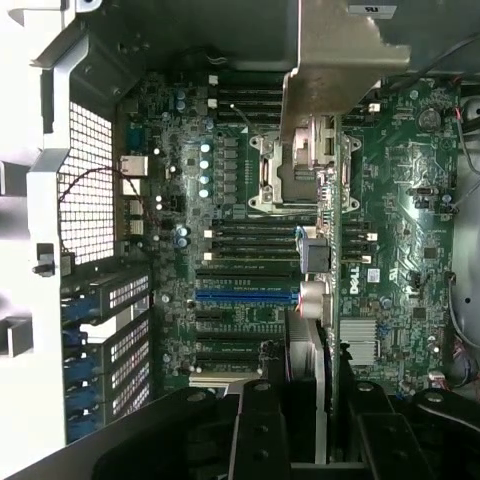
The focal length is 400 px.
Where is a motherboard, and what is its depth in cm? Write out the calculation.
Position in the image: (218, 232)
Edges: (127, 231), (452, 234)
Apparent size = sqrt((452 - 127)**2 + (234 - 231)**2) = 325 px
Actual size ~ 30.1 cm
Depth = focal length * actual size / apparent size = 400 * 30.1 / 325 = 37.0 cm
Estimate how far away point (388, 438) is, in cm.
8.3
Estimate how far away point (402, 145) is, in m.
0.364
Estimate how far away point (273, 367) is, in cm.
12.9
